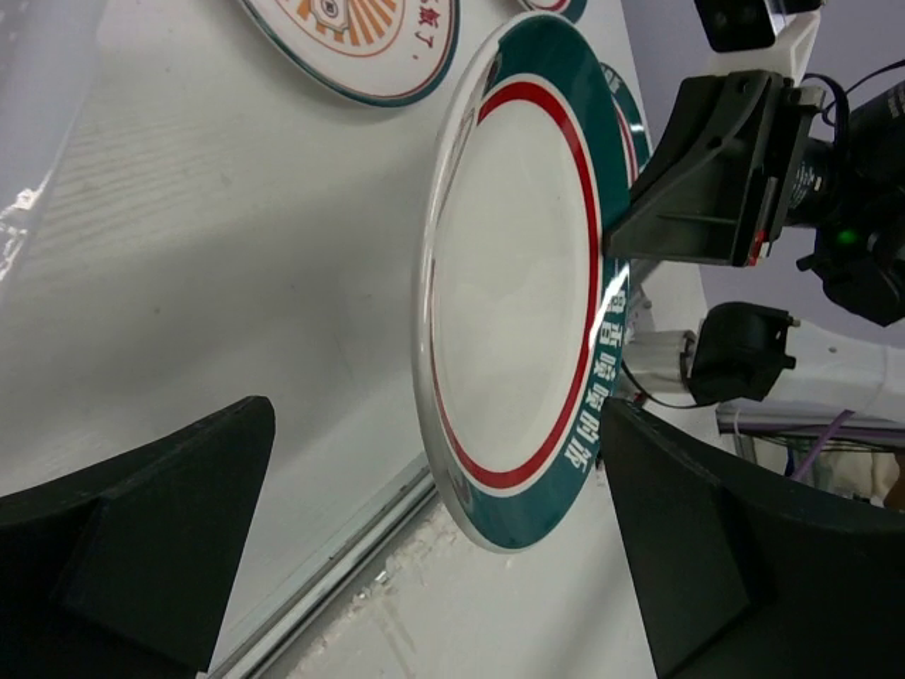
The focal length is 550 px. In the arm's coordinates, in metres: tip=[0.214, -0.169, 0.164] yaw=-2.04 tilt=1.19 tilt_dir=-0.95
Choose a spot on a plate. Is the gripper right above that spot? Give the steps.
Plate: at (516, 283)
Going straight down, the gripper lands at: (180, 402)
Offset right in the picture ~ 0.081 m
Offset up in the picture ~ 0.049 m
Picture right, in the arm's axes = (cos(yaw), sin(yaw)) = (cos(-2.04), sin(-2.04)) = (-0.452, -0.892)
Picture up, in the arm's axes = (-sin(yaw), cos(yaw)) = (0.892, -0.452)
Move = offset right * picture right + offset up * picture up = 0.081 * (-0.452, -0.892) + 0.049 * (0.892, -0.452) = (0.007, -0.094) m
New position = tip + move = (0.214, -0.169) + (0.007, -0.094) = (0.221, -0.263) m
Length of the move = sqrt(0.007**2 + (-0.094)**2) = 0.094 m
Lined up (within 0.02 m)? 0.094 >= 0.02, so no
